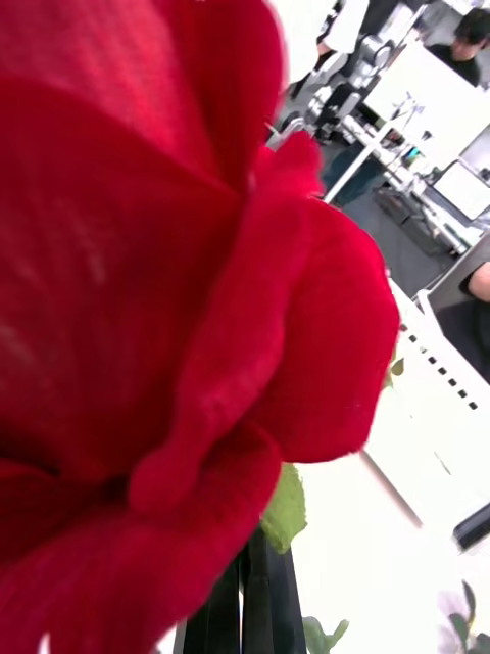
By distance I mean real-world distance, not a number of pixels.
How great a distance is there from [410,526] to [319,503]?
154 millimetres

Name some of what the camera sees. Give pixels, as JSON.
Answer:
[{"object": "bloom", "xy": [153, 308]}]

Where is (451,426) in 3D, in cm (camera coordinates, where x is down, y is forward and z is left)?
(17.9, 71.7, -37.6)

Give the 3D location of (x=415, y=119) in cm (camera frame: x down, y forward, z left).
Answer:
(-131.2, 249.7, -108.9)

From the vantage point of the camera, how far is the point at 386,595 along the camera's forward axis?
43.1cm

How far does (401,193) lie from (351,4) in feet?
11.245

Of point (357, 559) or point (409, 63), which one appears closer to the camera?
point (357, 559)

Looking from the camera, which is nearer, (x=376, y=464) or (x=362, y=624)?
(x=362, y=624)

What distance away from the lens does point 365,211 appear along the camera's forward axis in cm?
408.0

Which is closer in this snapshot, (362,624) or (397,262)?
(362,624)

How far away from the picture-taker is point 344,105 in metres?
1.896

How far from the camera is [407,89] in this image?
8.102ft

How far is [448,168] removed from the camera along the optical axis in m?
2.578

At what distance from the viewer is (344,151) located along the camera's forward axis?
112.20 inches

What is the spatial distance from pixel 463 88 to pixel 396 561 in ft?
9.008

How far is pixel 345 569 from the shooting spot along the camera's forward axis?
423 mm

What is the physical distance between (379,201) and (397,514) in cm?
446.7

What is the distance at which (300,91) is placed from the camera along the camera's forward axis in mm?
1932
